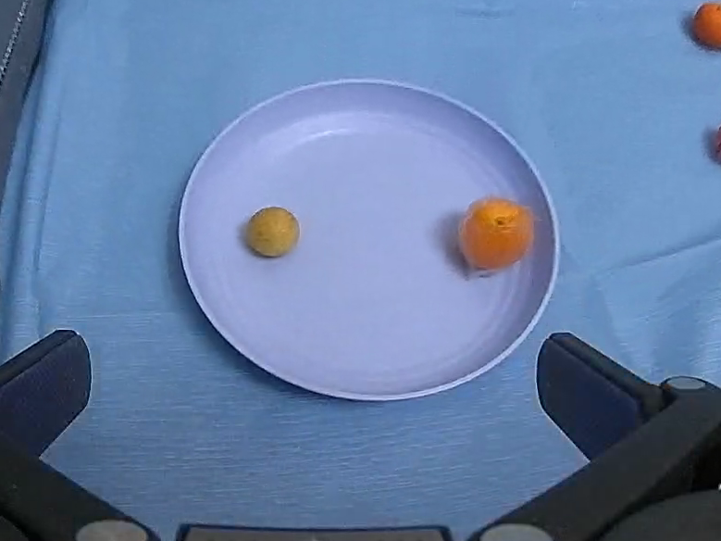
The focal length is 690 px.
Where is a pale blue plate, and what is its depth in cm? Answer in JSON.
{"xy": [377, 311], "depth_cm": 34.3}
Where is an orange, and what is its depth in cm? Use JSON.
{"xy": [495, 236], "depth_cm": 33.9}
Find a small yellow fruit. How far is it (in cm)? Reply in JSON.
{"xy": [274, 227], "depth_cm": 35.3}
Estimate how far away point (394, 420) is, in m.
0.31
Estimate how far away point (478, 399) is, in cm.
31.4
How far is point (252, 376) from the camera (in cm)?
32.1
